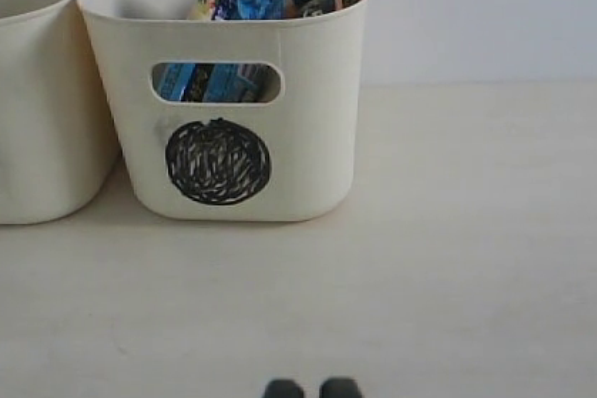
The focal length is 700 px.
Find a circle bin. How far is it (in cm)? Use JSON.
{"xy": [309, 141], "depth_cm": 44.0}
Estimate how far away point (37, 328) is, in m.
0.398
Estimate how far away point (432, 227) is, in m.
0.475
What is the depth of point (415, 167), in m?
0.543
